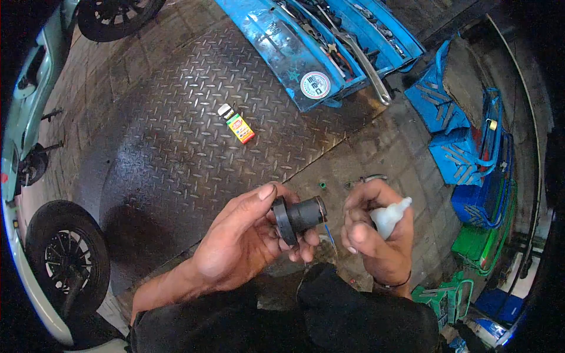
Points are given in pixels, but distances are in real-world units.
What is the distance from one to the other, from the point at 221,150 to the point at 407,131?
0.636m

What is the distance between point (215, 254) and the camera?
0.143 m

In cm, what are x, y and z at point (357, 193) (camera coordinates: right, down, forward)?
(7.0, 1.7, 15.7)

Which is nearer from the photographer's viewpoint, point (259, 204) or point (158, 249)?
point (259, 204)

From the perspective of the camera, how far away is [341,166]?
51.6 centimetres

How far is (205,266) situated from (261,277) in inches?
16.78

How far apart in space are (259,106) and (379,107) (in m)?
0.400

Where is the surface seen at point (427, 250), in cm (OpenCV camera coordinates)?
(64.1, 33.5, 55.3)

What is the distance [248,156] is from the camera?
1.615ft

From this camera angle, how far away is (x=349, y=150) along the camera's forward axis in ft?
1.704

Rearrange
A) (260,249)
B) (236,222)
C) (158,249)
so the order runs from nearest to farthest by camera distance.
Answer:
(236,222)
(260,249)
(158,249)

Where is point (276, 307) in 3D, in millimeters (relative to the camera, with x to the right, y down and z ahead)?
(-15, 424, 470)

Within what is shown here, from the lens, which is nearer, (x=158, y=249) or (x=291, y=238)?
(x=291, y=238)

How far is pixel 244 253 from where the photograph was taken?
18.1 cm

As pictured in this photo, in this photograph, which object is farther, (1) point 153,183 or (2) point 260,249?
(1) point 153,183

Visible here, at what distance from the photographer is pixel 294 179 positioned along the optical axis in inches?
19.81

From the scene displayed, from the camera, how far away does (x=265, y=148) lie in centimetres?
49.5

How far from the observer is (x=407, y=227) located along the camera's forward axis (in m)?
0.149

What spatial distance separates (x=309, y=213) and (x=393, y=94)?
636 mm

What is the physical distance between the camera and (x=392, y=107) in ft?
1.748

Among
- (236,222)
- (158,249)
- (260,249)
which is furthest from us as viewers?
(158,249)

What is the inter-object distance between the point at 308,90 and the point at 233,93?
0.256 metres

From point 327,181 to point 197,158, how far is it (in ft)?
1.248
